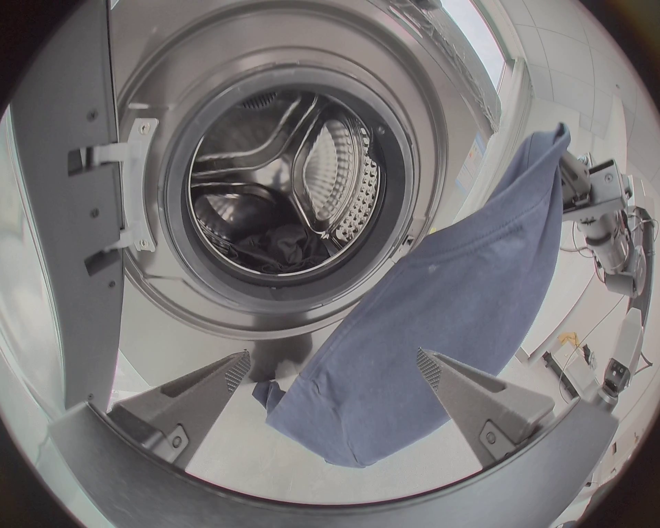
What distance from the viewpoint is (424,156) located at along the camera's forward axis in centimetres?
21.7

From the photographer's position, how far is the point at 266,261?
33.0cm

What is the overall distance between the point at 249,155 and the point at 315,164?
0.555ft

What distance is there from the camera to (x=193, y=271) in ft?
0.582

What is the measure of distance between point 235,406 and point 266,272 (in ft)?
1.161

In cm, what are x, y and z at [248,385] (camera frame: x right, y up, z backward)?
(-21.4, -32.2, -38.5)

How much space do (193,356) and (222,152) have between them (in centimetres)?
43.0

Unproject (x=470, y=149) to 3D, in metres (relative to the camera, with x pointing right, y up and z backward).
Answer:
(0.251, 0.203, -0.229)

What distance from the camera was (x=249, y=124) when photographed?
324 mm

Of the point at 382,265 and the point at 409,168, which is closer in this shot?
the point at 409,168

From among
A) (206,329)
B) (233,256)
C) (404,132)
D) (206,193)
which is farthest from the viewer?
(206,193)

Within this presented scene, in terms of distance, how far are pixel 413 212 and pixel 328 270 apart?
0.189 meters

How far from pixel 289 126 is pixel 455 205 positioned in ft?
1.340

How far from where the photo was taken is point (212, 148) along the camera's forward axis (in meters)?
0.317

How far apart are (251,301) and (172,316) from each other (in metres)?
0.116

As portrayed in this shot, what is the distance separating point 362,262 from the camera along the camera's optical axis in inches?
12.36

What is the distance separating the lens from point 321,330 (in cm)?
35.8

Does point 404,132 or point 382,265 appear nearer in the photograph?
point 404,132

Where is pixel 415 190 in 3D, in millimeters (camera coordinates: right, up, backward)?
(134, 113, -249)

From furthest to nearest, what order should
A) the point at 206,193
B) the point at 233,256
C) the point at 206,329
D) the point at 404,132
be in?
the point at 206,193
the point at 233,256
the point at 206,329
the point at 404,132

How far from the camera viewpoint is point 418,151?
21.0 centimetres

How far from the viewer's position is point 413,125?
0.182 metres

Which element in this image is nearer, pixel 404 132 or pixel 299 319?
pixel 404 132
